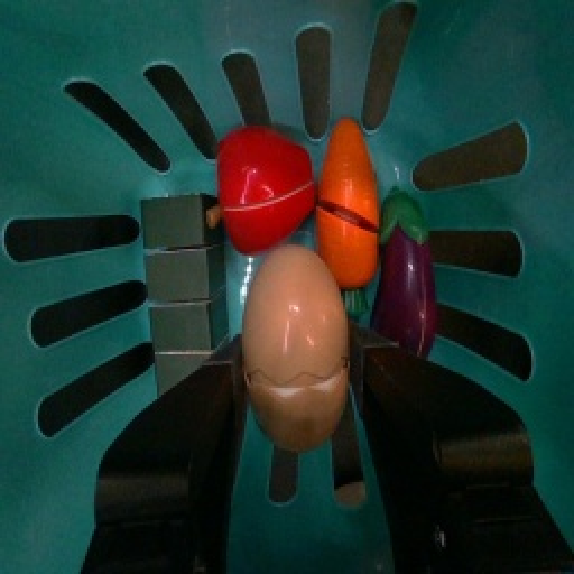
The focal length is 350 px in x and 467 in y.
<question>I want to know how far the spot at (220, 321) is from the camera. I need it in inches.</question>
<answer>8.8 inches.</answer>
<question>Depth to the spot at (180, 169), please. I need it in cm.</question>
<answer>22.0 centimetres.</answer>
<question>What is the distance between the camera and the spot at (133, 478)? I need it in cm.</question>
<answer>7.0 centimetres.</answer>
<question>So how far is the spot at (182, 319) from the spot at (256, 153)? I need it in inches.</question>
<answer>3.3 inches.</answer>
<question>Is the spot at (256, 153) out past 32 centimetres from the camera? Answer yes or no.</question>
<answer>No.</answer>
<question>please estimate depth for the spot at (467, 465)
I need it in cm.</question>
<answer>7.2 centimetres.</answer>
